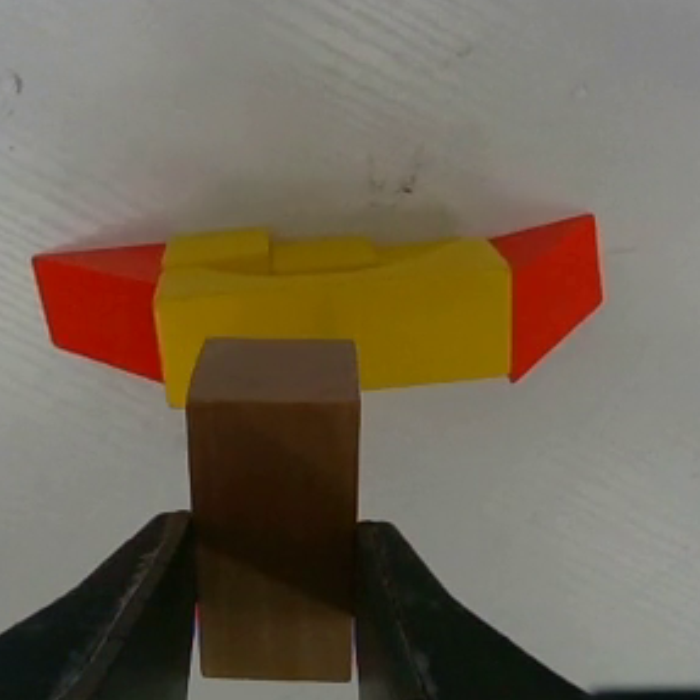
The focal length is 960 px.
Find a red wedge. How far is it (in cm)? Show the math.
Pixel: (101, 303)
Edges: (96, 358), (98, 248)
Size in the image = √((98 - 96)² + (358 - 248)²) = 110 px
True size ≈ 2.8 cm
Distance from the camera = focal length × true size / size in the image = 960 × 2.8 / 110 = 24.4 cm
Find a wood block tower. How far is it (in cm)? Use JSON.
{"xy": [323, 303], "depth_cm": 20.1}
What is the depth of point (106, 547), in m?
0.278
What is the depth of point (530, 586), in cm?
29.5
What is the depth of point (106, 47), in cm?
21.8
